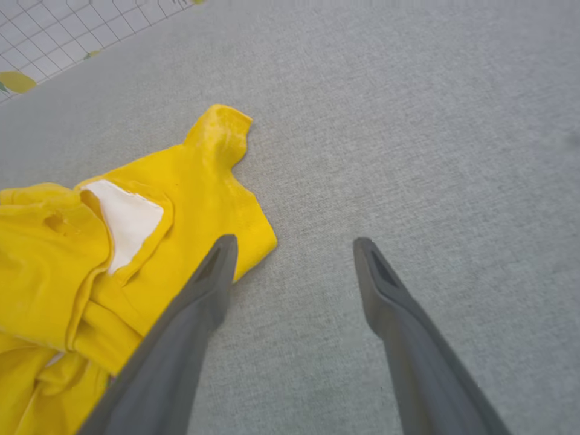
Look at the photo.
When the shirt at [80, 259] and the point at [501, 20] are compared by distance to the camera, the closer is the shirt at [80, 259].
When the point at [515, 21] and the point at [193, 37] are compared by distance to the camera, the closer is the point at [515, 21].
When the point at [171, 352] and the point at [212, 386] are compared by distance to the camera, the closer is the point at [171, 352].
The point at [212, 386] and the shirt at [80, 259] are 109 millimetres apart.
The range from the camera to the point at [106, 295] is 173 millimetres.
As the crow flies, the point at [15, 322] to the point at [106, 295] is 48 millimetres.
